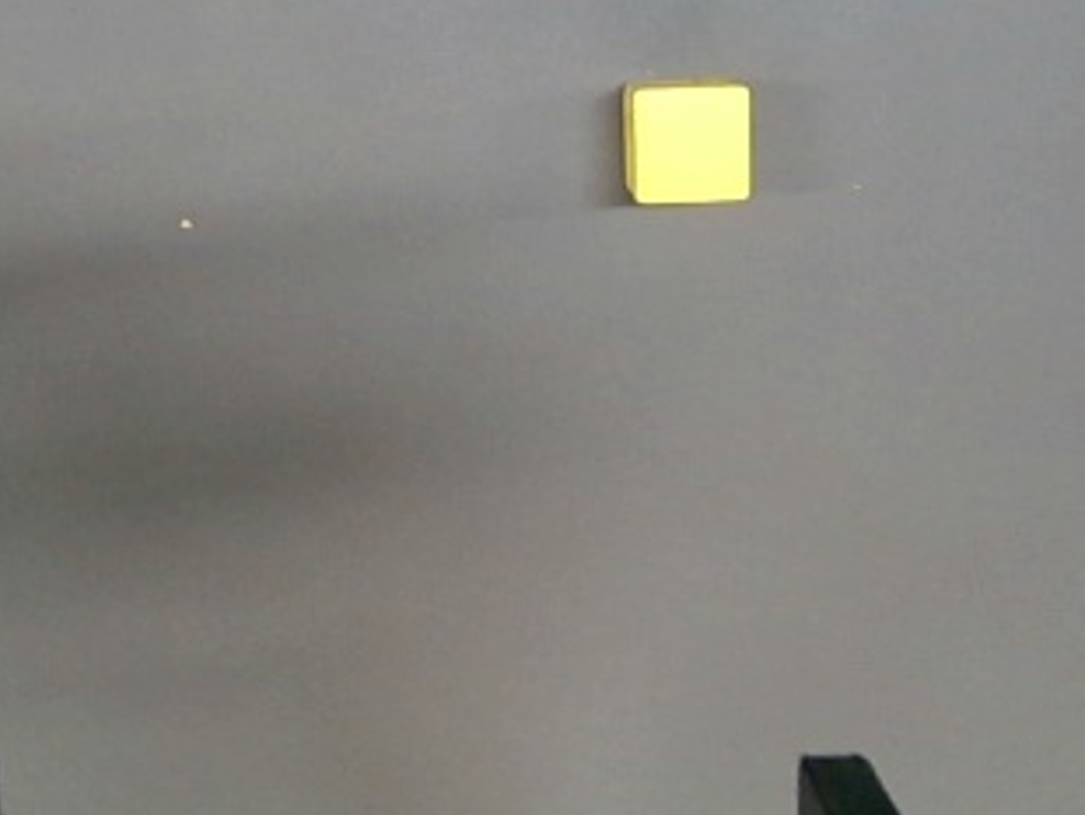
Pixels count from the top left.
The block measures 0.057 m across.
